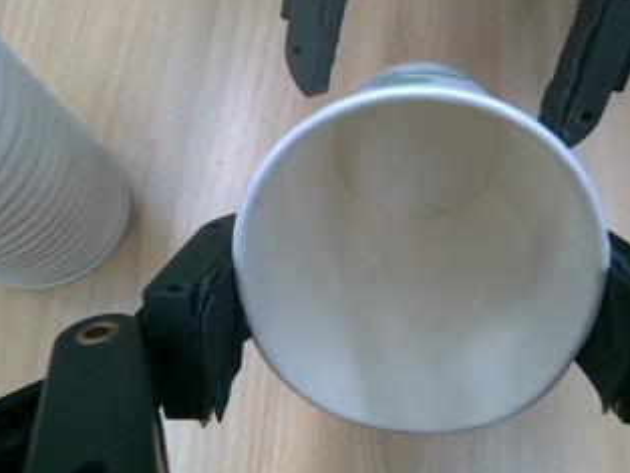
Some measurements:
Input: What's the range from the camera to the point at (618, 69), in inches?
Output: Roughly 4 inches.
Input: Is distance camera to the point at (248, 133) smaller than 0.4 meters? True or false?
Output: true
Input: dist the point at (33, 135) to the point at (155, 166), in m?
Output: Around 0.08 meters.
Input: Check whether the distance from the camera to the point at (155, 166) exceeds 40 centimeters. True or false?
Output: false
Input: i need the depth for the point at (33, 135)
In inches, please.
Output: It's 5 inches away.
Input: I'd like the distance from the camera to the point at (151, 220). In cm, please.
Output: 20 centimeters.
